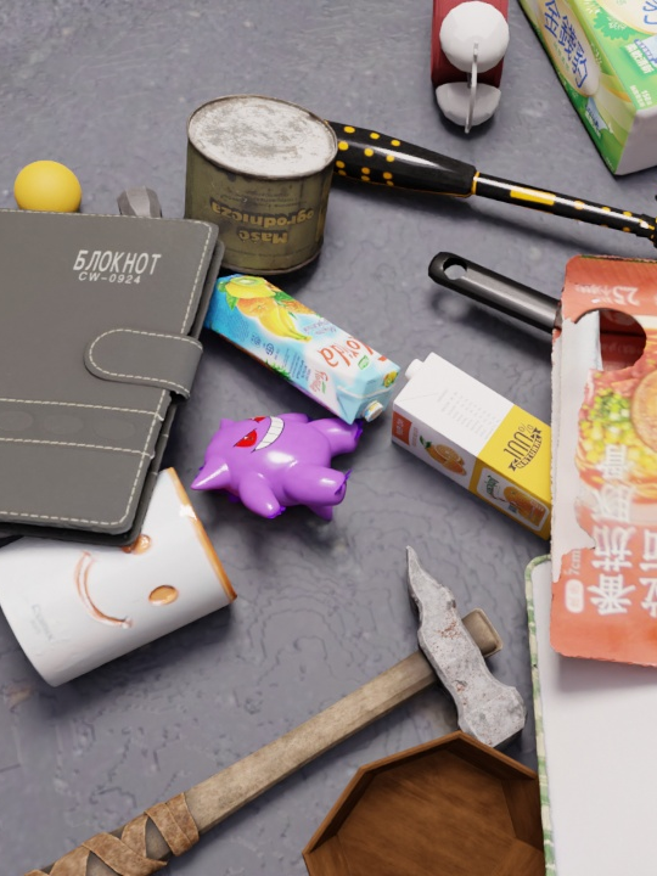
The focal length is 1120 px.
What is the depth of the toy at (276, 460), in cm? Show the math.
Endpoints: (192, 480), (347, 480)
Physical size ≈ 9.0 cm
Apparent size = 347 − 192 = 155 px
Depth = focal length × physical size ÷ apparent size = 1120 × 9.0 ÷ 155 = 65.0 cm
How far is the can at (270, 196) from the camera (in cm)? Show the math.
Endpoints: (260, 95), (260, 275)
Physical size ≈ 11.2 cm
Apparent size = 275 − 95 = 180 px
Depth = focal length × physical size ÷ apparent size = 1120 × 11.2 ÷ 180 = 69.7 cm
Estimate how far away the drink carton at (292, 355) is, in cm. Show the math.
Endpoints: (214, 288), (387, 404)
Physical size ≈ 12.6 cm
Apparent size = √((387 − 214)² + (404 − 288)²) = 208 px
Depth = focal length × physical size ÷ apparent size = 1120 × 12.6 ÷ 208 = 67.8 cm
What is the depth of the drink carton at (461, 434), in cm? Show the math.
Endpoints: (393, 397), (551, 498)
Physical size ≈ 11.2 cm
Apparent size = √((551 − 393)² + (498 − 397)²) = 188 px
Depth = focal length × physical size ÷ apparent size = 1120 × 11.2 ÷ 188 = 66.7 cm
